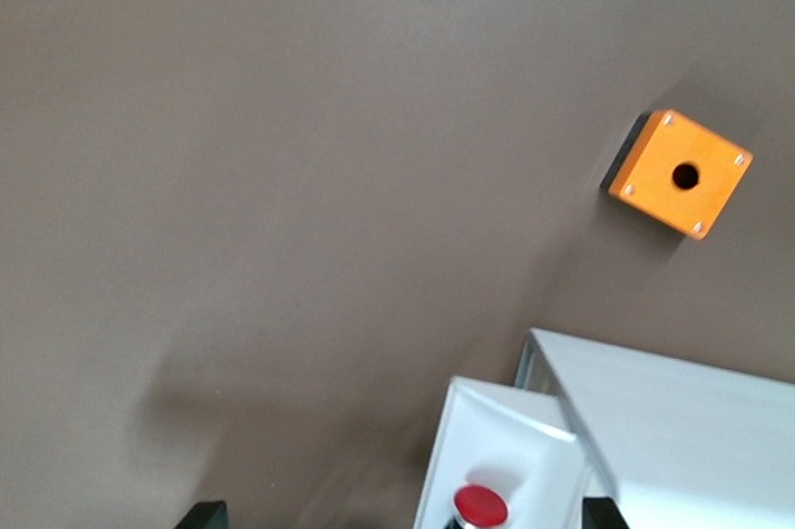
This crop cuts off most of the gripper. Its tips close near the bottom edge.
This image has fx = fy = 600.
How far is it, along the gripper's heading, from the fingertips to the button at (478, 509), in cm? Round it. Around 21 cm forward.
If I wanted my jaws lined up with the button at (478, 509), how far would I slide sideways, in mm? Approximately 35 mm to the right.
